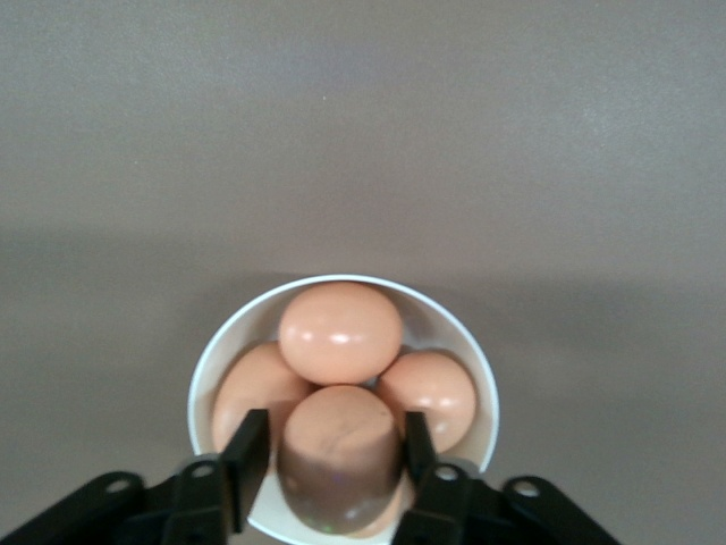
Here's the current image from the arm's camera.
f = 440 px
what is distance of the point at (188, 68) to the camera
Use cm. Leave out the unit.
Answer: 18.0
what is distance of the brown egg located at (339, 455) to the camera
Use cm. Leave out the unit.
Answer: 13.6
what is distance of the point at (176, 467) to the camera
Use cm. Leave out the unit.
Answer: 21.8
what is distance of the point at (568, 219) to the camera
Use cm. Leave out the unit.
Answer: 19.5
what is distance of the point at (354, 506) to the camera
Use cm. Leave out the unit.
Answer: 13.5
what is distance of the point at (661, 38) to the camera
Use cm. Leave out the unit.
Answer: 18.0
